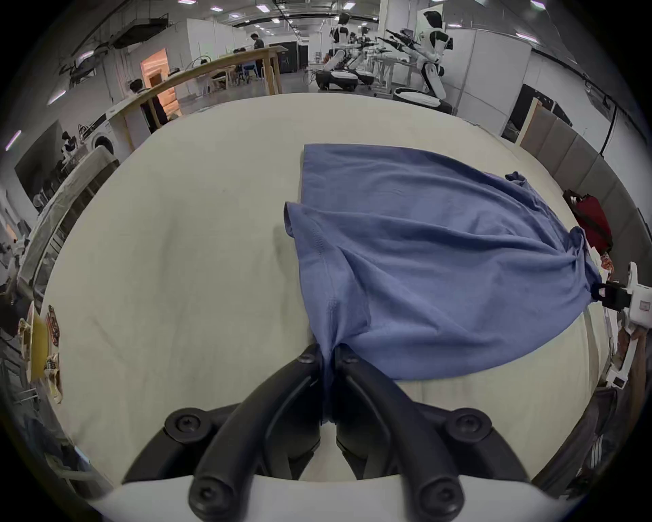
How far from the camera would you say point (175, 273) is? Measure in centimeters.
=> It's 16.2 centimetres away.
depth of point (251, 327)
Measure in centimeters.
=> Roughly 14.2 centimetres from the viewpoint.
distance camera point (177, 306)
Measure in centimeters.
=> It's about 14.5 centimetres away.
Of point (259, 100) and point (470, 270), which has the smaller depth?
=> Should be point (470, 270).
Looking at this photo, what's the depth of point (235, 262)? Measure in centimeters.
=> I'd say 17.0 centimetres.
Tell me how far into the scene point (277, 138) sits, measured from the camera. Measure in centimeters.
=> Around 31.6 centimetres.
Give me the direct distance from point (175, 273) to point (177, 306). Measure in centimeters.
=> Best guess: 3.8 centimetres.
